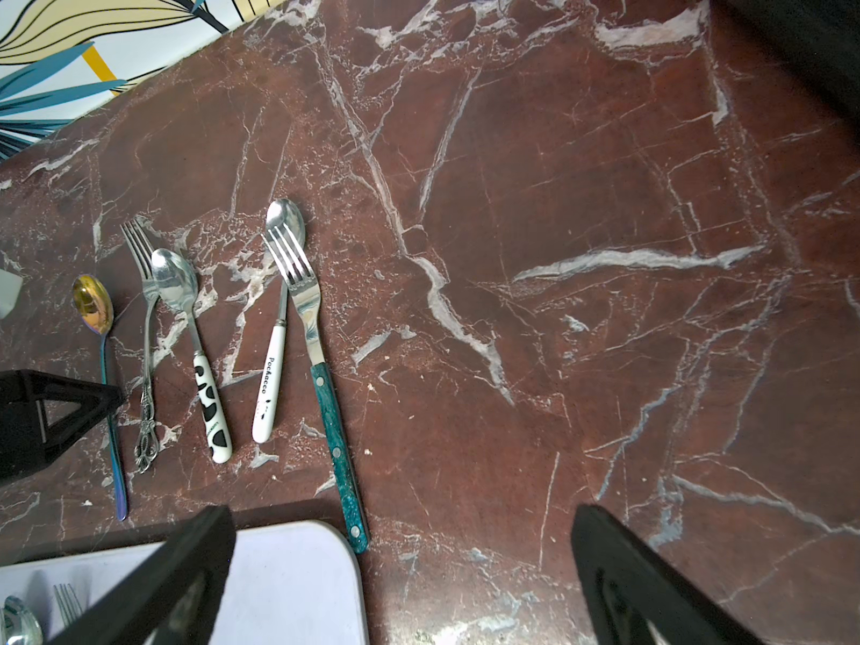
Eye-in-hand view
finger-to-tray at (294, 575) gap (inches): 7.7
